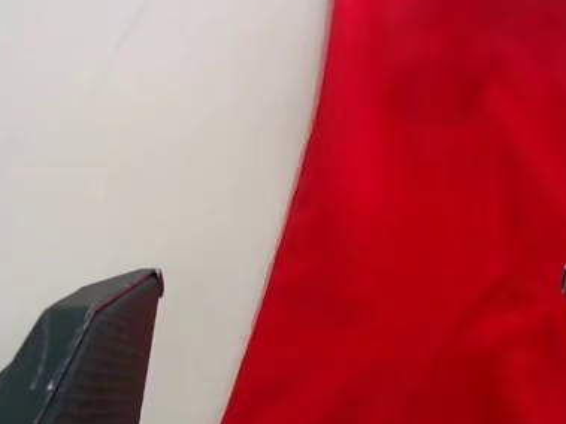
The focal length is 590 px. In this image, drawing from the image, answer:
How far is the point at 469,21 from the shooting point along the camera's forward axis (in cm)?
30.5

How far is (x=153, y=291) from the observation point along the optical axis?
9.5 cm

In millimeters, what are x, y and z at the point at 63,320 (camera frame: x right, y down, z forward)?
(-27, 13, 73)

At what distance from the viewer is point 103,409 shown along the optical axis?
0.07 m

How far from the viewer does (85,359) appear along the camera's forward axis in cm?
6.8

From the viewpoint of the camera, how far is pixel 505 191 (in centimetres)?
23.0

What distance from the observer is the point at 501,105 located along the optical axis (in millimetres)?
260

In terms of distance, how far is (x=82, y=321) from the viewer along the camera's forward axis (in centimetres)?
7.2

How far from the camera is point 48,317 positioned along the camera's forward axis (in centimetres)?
7.4

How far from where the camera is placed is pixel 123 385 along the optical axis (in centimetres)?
7.9

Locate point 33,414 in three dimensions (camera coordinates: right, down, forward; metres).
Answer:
(-0.026, 0.021, 0.060)

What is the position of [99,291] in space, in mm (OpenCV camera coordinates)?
(-26, 11, 84)
